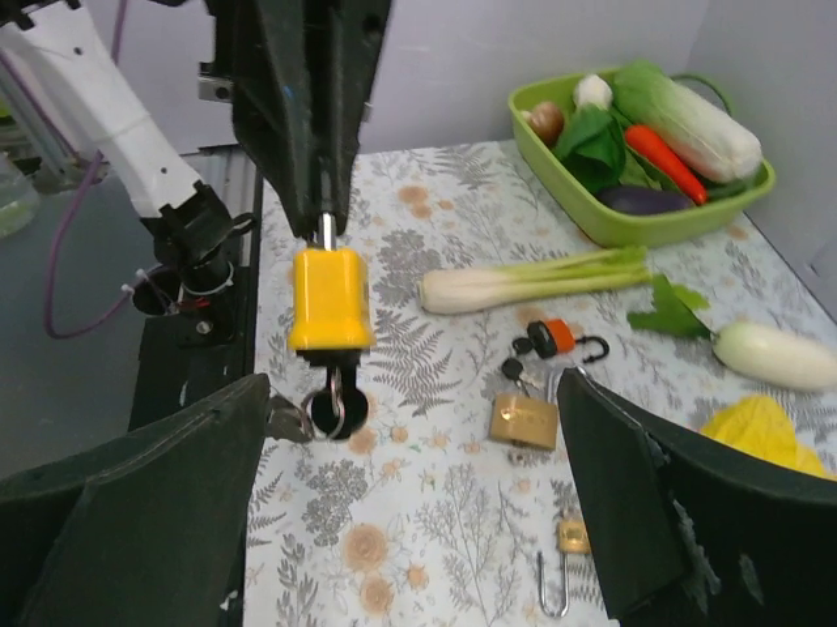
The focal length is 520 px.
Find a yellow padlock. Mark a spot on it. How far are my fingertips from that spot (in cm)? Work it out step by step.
Where the fingertips would meet: at (414, 385), depth ≈ 14.9 cm
Yellow padlock: at (330, 277), depth ≈ 17.1 cm
Ahead = object depth - fingertip depth = 17.1 - 14.9 = 2.2 cm
Right of the fingertips ≈ -2.8 cm
Down from the fingertips ≈ -3.3 cm
Straight-line distance = √(ahead² + right² + down²) = √(2.2² + (-2.8)² + (-3.3)²) = 4.9 cm
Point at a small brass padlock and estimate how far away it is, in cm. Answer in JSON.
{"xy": [521, 418], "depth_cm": 53.0}
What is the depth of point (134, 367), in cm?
59.5
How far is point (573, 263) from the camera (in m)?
0.655
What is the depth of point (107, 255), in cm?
71.1
